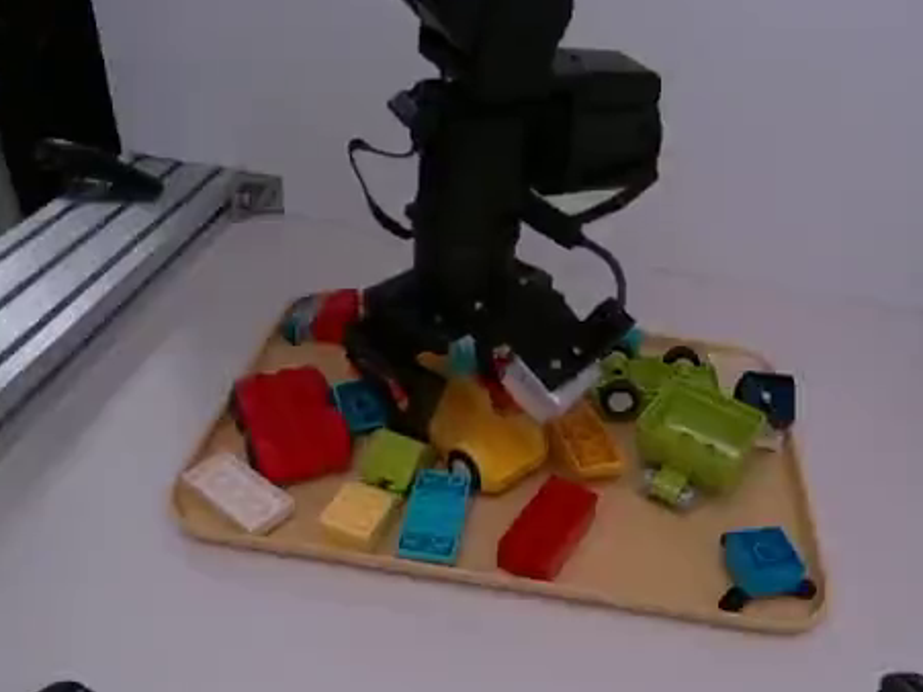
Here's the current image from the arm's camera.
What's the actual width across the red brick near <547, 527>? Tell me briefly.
Around 3.5 centimeters, I'd say.
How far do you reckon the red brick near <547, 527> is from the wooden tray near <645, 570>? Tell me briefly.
Estimated: 6.3 centimeters.
